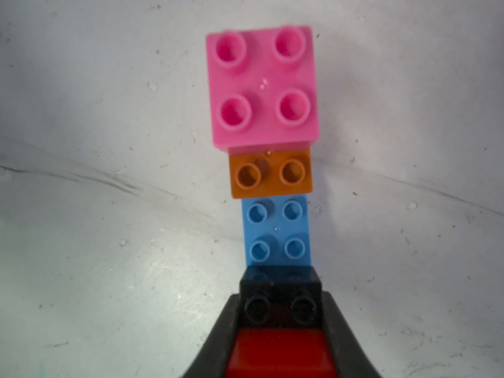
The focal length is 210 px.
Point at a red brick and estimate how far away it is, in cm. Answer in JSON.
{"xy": [280, 353], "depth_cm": 6.6}
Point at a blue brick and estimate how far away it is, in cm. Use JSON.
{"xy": [276, 232], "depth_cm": 9.7}
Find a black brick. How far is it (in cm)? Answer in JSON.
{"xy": [280, 287], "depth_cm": 8.0}
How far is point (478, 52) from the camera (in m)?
0.116
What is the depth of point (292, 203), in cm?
9.4
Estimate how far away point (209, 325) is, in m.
0.119
